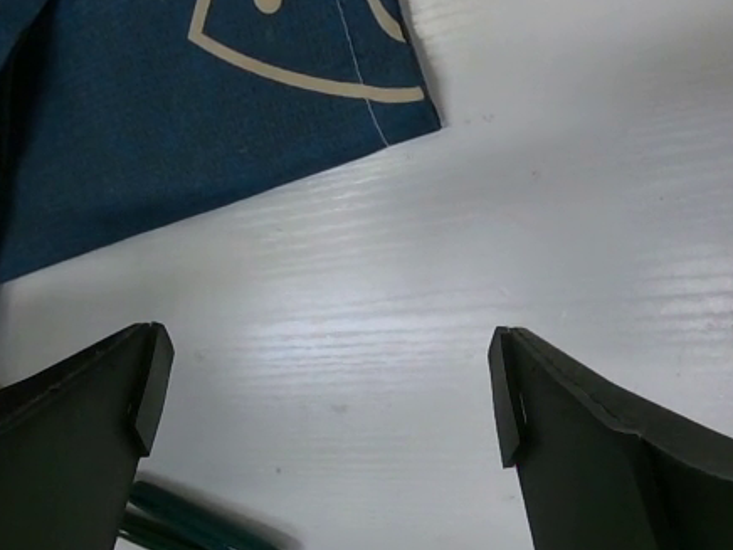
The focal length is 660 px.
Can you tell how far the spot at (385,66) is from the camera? 21.3 cm
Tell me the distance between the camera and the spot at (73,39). 23.5 cm
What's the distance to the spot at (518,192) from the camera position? 22.0 cm
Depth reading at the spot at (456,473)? 26.9 cm
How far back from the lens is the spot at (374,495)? 28.4 cm
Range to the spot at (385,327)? 25.1 cm
